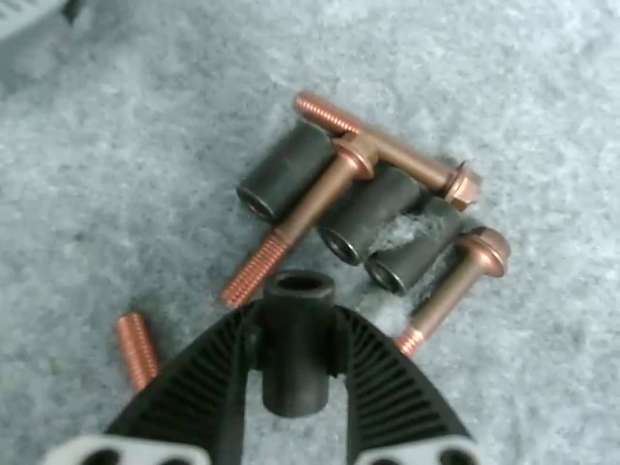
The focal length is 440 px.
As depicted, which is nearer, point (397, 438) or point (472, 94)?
point (397, 438)

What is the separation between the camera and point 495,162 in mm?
179

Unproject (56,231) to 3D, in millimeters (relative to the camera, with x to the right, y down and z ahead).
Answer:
(-87, -1, 143)

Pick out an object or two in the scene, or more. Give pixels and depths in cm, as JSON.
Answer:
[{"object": "black sleeve", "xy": [295, 372], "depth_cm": 10.9}, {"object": "single bolt", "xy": [137, 350], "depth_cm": 13.2}]

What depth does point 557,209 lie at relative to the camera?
0.18m

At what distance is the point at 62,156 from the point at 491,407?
171 mm

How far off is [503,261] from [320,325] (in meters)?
0.08

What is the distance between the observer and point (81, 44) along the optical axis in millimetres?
163

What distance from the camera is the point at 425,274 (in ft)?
0.51

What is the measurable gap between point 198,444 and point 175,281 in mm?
76

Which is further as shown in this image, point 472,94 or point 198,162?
point 472,94

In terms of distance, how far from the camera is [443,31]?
0.635 ft

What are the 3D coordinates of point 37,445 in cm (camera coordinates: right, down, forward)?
(-8.3, 6.2, 12.6)

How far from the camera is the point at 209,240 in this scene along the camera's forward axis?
15.1 cm

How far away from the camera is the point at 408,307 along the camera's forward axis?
15.1 cm

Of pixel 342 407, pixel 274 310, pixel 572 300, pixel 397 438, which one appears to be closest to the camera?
pixel 397 438

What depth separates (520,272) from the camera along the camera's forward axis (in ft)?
0.55

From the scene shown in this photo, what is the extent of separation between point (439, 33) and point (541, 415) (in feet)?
0.52
